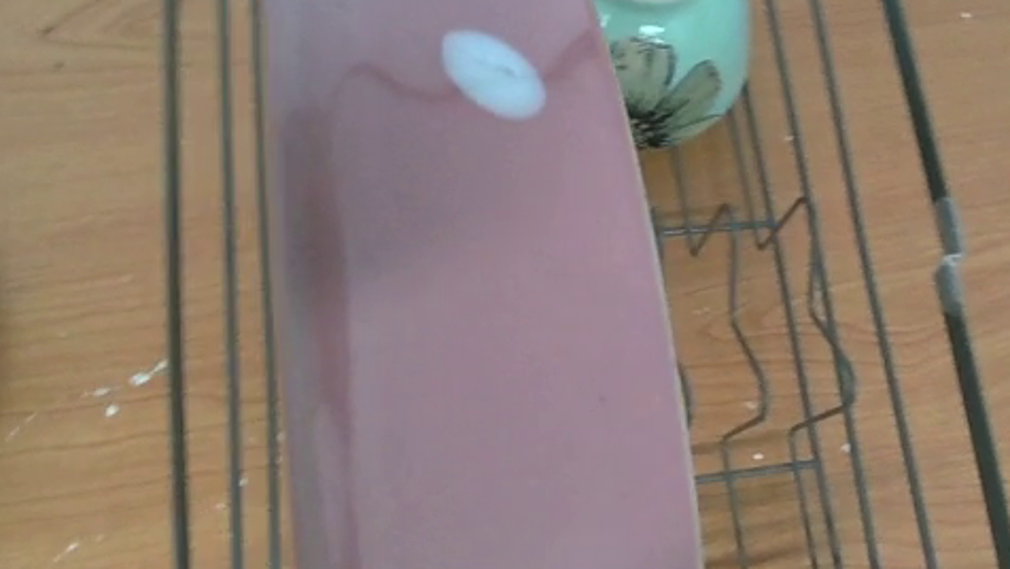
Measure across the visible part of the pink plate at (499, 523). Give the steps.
Real span ≈ 2.8 cm
Opposite edges: (282, 356), (667, 325)
Apparent span = √((667 - 282)² + (356 - 325)²) = 386 px
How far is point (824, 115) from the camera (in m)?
0.42
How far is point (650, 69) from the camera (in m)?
0.34
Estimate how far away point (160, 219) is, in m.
0.36
